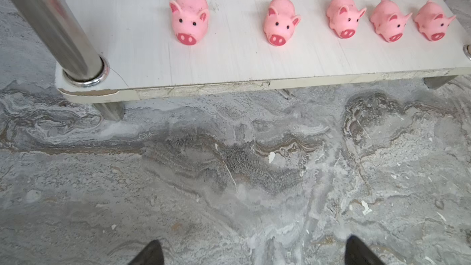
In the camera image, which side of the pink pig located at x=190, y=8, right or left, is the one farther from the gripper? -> left
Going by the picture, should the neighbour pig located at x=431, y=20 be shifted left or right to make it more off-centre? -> right
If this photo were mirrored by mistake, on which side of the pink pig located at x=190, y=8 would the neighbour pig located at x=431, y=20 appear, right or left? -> left
